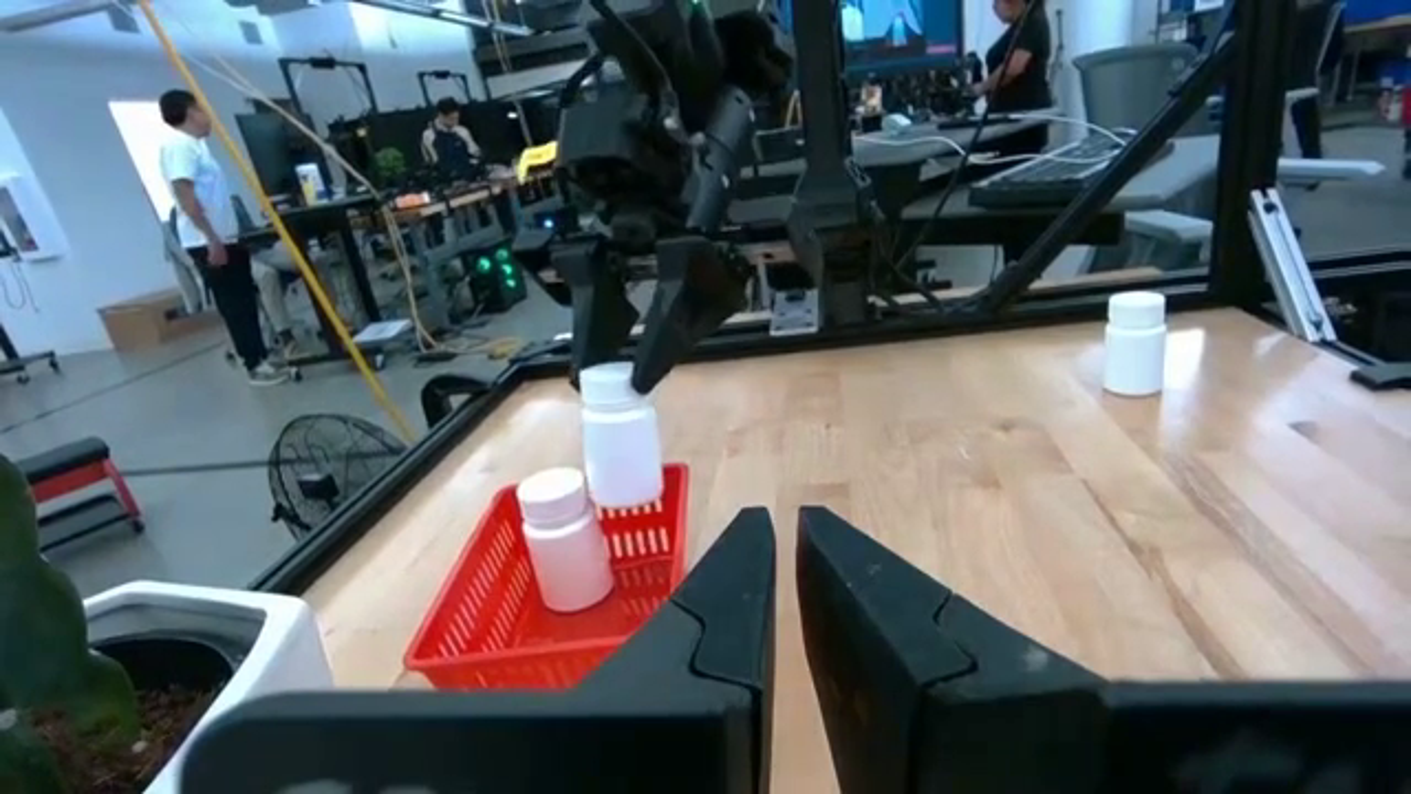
If the white pill bottle at x=620, y=415's image x-coordinate (increasing rightward) were mistakenly reported using the round white cap at x=1134, y=307's, would the value be too large or too small? too large
If someone accidentally deleted half the image and the round white cap at x=1134, y=307 survived, which half went, right or left? left
